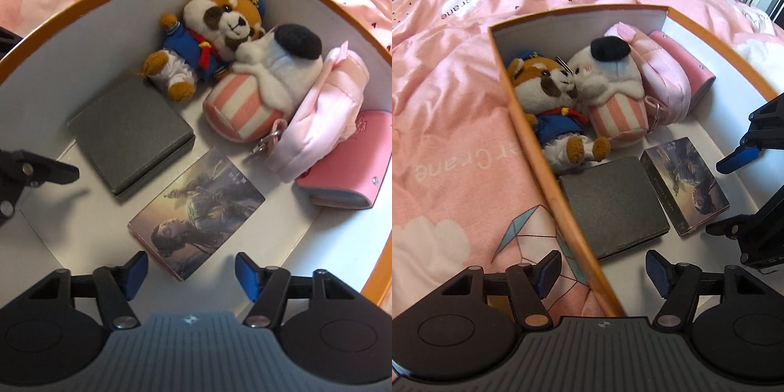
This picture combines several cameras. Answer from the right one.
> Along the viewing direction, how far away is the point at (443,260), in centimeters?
It's about 16.2 cm away.
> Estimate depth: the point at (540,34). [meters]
It's about 0.176 m away.
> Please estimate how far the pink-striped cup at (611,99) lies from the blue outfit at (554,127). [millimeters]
It's about 59 mm.
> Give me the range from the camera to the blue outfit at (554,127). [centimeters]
Around 17.9 cm.
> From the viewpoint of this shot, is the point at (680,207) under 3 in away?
no
